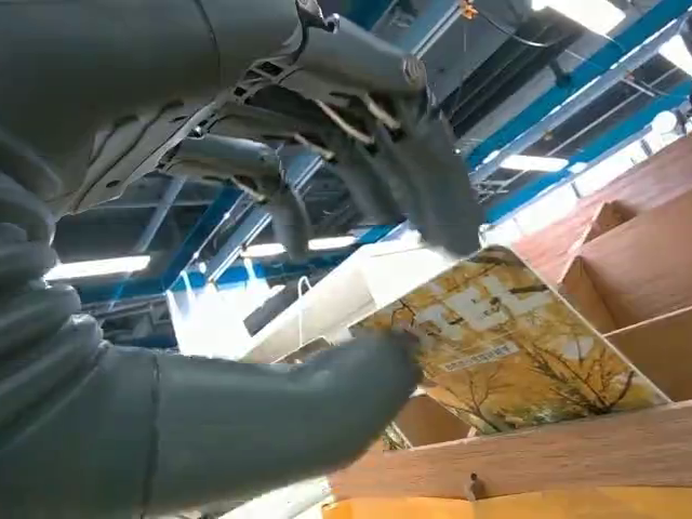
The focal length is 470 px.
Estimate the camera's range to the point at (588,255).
It's 175 millimetres away.
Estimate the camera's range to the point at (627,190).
It's 202 millimetres away.
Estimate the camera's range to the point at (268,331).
It's 757 millimetres away.
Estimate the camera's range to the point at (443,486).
It's 134 millimetres away.
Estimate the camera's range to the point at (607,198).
It's 211 millimetres away.
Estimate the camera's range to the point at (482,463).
It's 119 millimetres away.
